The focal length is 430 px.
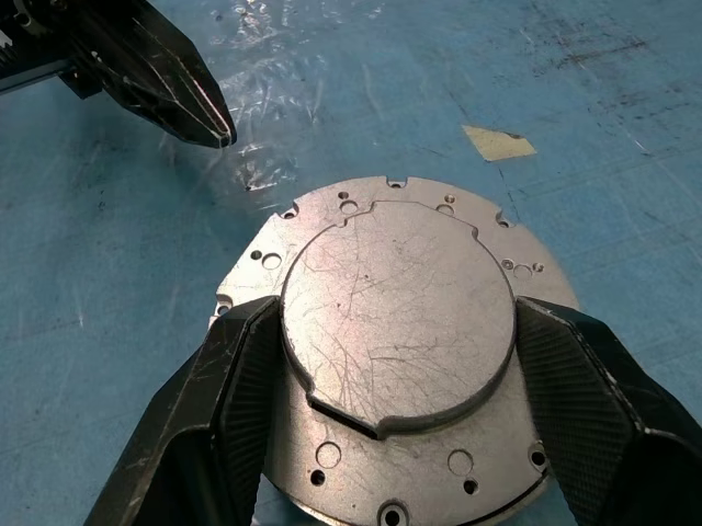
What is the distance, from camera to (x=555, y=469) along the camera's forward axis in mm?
80

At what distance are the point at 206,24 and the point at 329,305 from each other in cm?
26.9

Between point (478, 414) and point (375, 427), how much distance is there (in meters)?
0.022

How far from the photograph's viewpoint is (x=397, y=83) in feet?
0.757

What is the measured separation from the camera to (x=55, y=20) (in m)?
0.153

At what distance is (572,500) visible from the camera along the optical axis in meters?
0.074

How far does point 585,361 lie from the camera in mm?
72

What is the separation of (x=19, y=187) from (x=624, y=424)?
0.257 m

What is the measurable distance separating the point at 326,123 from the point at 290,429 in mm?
166

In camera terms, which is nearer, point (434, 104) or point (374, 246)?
point (374, 246)

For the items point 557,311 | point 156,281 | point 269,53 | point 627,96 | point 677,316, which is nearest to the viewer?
point 557,311

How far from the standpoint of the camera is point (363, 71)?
23.9cm

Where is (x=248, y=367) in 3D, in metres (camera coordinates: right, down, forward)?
(-0.017, 0.018, 0.076)

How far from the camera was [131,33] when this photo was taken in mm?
146

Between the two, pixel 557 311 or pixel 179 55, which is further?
pixel 179 55

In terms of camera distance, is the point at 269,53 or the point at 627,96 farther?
the point at 269,53

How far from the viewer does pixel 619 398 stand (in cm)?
6.4

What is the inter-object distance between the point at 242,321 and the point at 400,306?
0.034m

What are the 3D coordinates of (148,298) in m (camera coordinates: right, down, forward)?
(-0.076, 0.013, 0.164)

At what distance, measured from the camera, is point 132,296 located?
16.5 centimetres

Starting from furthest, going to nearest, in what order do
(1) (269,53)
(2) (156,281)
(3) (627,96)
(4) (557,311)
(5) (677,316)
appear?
1. (1) (269,53)
2. (3) (627,96)
3. (2) (156,281)
4. (5) (677,316)
5. (4) (557,311)

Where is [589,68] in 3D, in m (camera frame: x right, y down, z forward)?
(0.129, -0.105, 0.228)

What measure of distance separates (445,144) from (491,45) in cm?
9.2
